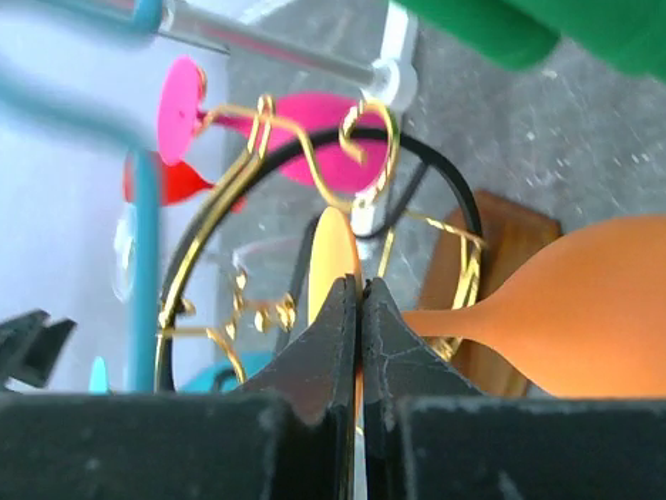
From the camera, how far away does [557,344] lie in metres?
0.165

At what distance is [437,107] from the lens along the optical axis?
0.546 meters

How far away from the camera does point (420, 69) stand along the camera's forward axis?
0.570m

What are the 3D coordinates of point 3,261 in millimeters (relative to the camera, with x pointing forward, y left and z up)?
(846, 486, -16)

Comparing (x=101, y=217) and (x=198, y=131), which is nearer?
(x=198, y=131)

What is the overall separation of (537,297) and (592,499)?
14.7 centimetres

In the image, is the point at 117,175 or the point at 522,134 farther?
the point at 117,175

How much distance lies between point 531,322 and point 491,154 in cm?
35.0

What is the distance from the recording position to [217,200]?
1.032ft

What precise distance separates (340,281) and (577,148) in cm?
34.7

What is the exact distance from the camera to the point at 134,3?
42.0cm

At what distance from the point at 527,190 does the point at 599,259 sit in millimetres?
300

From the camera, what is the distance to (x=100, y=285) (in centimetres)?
92.3

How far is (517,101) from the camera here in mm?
469

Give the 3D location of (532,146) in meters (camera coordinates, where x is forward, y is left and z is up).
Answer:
(0.453, -0.168, 0.087)

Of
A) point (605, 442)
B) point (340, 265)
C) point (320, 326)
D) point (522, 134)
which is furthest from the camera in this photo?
point (522, 134)

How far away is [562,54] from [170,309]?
14.04 inches

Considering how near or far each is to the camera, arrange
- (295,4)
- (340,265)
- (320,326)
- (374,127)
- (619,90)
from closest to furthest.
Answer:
(320,326)
(340,265)
(374,127)
(619,90)
(295,4)

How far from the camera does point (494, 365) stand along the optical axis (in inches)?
18.04

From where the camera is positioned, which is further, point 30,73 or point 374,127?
point 30,73

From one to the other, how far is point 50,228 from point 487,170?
69.5 centimetres

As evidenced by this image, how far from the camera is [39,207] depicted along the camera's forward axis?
0.871m

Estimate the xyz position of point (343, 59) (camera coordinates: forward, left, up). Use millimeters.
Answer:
(534, -11, 185)
